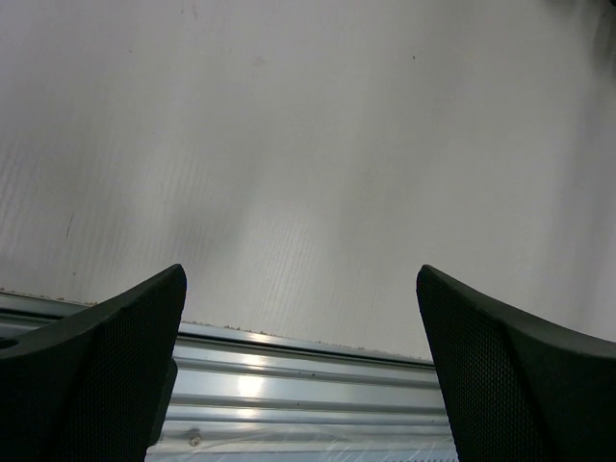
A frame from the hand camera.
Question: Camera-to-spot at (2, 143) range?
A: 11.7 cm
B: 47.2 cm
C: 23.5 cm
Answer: C

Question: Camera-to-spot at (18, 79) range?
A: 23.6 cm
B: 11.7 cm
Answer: A

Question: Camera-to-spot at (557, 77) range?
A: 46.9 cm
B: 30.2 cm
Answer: A

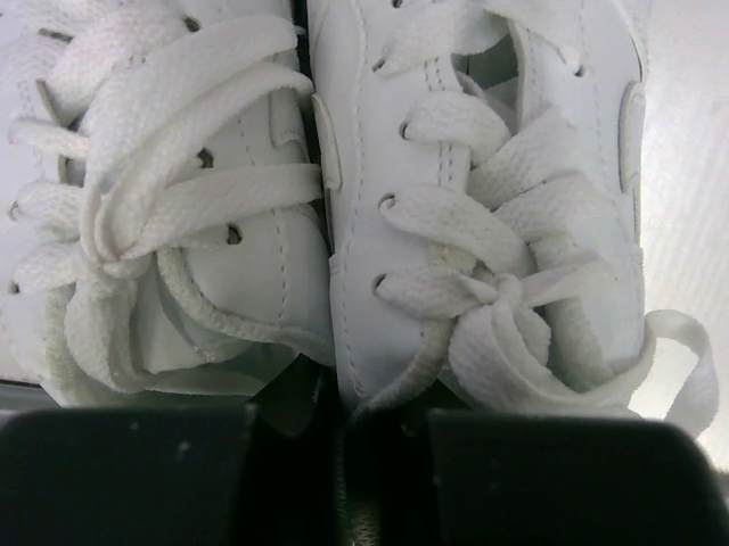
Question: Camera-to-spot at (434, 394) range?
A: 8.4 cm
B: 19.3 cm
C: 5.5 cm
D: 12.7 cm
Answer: A

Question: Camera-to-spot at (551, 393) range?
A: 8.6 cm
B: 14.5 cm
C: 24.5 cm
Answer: A

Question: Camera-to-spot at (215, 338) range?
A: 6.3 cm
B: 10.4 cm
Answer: B

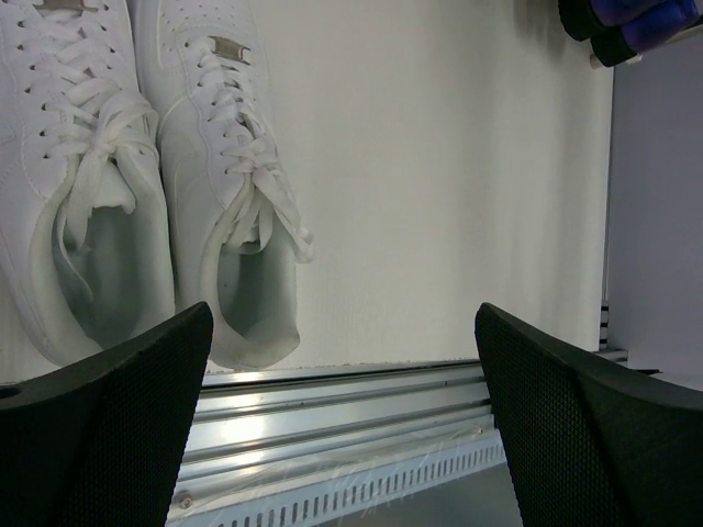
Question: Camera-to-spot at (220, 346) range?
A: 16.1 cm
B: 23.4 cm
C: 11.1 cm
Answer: B

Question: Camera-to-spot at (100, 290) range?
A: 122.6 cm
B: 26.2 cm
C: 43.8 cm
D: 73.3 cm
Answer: B

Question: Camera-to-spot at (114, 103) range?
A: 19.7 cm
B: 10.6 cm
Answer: A

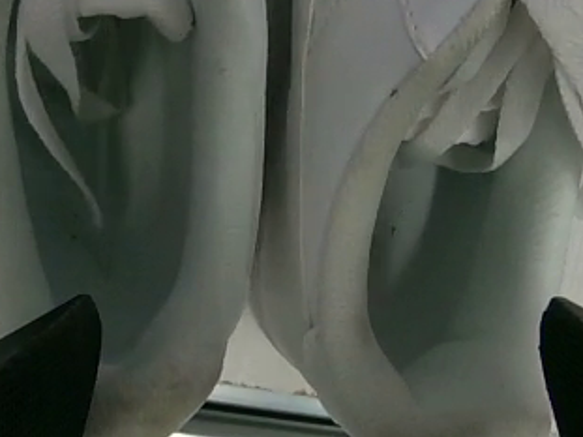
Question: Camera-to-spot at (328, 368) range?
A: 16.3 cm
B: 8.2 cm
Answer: A

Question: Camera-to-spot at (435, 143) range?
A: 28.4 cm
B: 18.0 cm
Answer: B

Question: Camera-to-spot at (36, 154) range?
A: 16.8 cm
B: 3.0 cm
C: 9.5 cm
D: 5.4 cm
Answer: A

